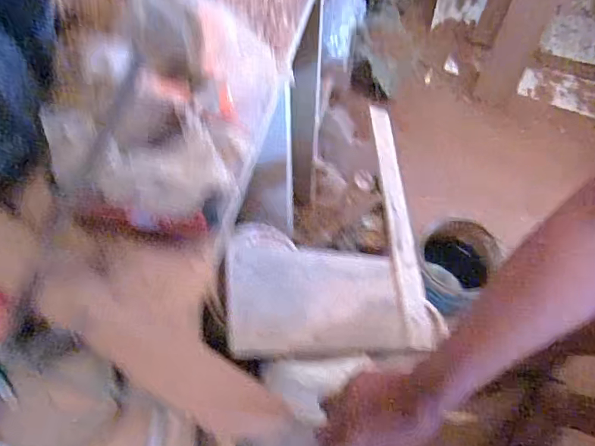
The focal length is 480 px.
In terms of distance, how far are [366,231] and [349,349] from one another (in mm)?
268

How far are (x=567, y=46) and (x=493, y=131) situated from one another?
1.349 feet

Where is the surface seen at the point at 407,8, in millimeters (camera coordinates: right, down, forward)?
(377, -734, 1628)

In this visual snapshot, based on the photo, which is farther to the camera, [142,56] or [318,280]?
[318,280]

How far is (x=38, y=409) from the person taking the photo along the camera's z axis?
1.109ft

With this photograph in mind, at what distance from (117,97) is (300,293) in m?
0.487

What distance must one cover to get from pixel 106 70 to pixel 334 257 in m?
0.546

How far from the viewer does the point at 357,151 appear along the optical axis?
132.1 centimetres

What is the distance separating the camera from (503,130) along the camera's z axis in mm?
1577

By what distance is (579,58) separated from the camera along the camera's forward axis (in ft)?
5.414

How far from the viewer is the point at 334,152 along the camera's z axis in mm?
1305

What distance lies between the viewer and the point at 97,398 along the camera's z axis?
35.9cm

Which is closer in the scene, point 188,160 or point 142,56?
point 188,160

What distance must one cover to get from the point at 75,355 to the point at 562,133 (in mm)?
1621

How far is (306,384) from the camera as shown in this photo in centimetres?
76.0

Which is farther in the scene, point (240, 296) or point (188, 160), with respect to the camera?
point (240, 296)

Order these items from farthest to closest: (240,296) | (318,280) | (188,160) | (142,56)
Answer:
(318,280), (240,296), (142,56), (188,160)

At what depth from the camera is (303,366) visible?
2.512 feet

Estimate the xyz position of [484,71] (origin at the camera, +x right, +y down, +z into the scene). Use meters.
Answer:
(0.667, -0.543, 1.706)

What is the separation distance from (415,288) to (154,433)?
0.524 meters

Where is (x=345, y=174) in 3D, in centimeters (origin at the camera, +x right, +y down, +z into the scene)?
(12.9, -13.0, 128.0)

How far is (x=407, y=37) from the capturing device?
64.63 inches

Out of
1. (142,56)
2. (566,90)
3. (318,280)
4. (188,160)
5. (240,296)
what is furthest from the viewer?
(566,90)
